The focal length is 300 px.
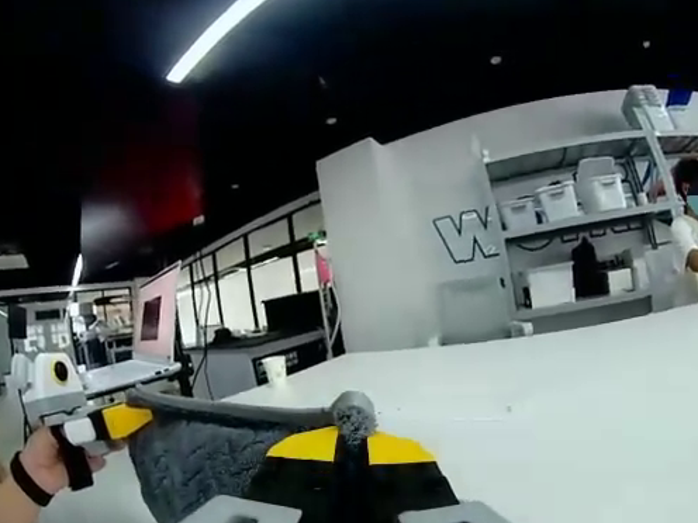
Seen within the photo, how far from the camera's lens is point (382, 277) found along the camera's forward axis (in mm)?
2744

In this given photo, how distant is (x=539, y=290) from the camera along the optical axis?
1.848 meters

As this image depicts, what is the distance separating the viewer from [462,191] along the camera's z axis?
2529 millimetres

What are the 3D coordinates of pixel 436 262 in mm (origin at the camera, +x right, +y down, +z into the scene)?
(783, -2, 2574)

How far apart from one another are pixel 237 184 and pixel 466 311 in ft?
10.117

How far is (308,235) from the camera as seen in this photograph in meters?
3.851

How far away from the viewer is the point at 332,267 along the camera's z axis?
2.993 metres

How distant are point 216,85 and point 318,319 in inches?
100.00

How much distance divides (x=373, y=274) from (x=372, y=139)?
4.569 feet

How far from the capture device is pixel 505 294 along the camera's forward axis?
218.2cm

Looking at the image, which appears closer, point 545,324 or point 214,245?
point 545,324

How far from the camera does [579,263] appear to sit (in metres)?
1.801

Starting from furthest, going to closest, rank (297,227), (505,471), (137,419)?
(297,227) → (505,471) → (137,419)

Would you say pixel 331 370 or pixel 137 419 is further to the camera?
pixel 331 370

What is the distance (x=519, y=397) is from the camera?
0.416 meters

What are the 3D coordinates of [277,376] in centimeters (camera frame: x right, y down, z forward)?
(-21.3, 34.0, 82.2)

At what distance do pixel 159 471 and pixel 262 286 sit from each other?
4.433 metres

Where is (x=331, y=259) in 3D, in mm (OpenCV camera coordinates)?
(-177, -22, 3012)

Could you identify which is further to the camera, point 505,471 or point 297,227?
point 297,227

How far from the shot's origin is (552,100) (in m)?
2.144

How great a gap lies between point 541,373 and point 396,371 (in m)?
0.418

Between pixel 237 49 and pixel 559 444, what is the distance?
2.571m

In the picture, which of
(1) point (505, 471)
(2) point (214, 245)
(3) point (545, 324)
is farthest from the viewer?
(2) point (214, 245)
